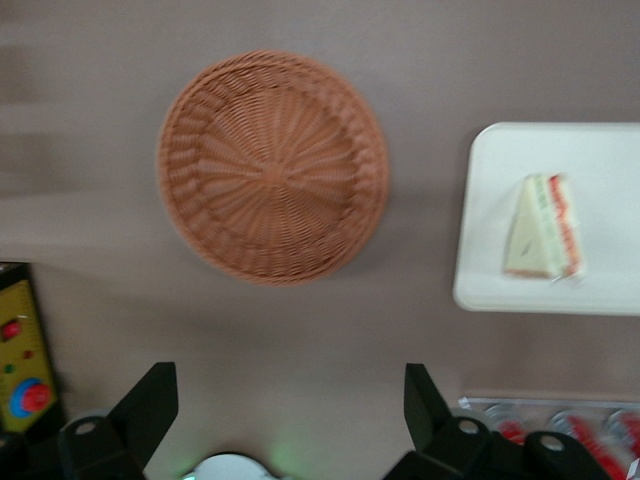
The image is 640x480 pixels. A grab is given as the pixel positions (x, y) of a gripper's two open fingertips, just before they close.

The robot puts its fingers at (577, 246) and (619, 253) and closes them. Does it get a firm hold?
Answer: No

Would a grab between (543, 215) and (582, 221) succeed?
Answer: Yes

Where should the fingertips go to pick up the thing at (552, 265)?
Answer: [[541, 254], [583, 260]]

